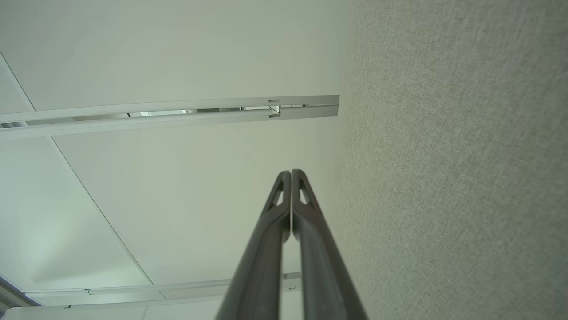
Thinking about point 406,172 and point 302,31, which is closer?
point 406,172

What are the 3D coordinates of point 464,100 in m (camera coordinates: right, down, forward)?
(0.118, -0.037, 0.139)

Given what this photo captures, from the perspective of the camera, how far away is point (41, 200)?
850 mm

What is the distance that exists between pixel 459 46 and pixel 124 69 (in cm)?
80.7

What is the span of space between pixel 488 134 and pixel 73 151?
1.087 meters

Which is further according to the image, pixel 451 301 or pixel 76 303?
pixel 76 303

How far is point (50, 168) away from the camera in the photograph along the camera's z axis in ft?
2.563

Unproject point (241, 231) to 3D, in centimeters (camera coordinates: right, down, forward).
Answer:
(-19.9, 35.1, 104.3)

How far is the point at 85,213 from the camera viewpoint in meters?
0.902

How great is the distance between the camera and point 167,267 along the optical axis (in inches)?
45.41

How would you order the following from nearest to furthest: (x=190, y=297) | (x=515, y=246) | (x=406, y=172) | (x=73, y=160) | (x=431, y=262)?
1. (x=515, y=246)
2. (x=431, y=262)
3. (x=406, y=172)
4. (x=73, y=160)
5. (x=190, y=297)

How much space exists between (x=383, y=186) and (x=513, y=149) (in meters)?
0.134

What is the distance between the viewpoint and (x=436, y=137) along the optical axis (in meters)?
0.163

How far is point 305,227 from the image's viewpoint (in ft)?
0.238

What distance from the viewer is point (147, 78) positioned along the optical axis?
2.184ft

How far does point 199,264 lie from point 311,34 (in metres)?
1.189

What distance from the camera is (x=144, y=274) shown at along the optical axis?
1.181 m

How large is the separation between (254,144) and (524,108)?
732 mm

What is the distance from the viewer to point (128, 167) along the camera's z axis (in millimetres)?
821

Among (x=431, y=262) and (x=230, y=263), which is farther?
(x=230, y=263)

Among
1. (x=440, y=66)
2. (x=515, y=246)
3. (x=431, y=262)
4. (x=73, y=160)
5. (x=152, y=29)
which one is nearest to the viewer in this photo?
(x=515, y=246)

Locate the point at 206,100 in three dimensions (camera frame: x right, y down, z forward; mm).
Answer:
(-248, -186, 710)

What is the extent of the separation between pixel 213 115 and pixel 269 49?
27.8 centimetres
